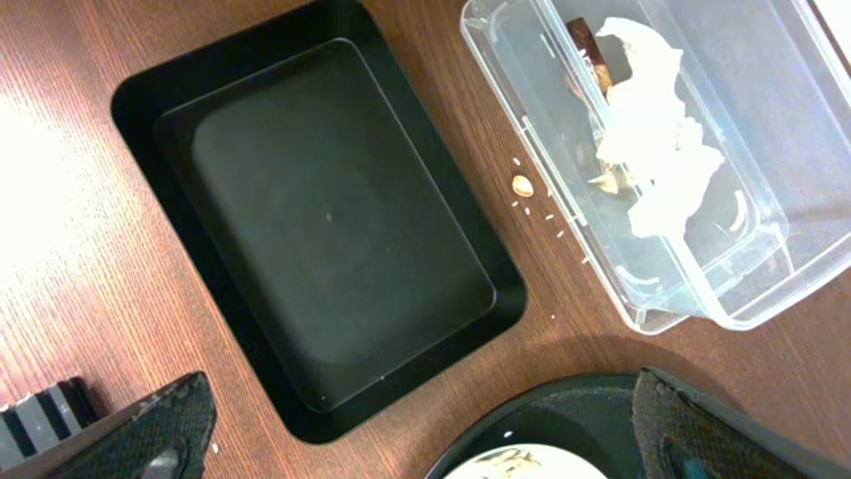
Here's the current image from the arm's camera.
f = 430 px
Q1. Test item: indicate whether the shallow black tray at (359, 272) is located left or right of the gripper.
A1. left

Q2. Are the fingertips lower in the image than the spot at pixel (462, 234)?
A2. yes

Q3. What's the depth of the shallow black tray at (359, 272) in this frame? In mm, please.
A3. 330

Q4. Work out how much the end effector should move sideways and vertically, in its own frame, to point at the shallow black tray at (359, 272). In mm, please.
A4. left: 51, then down: 95

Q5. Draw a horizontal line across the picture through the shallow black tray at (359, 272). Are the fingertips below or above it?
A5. below

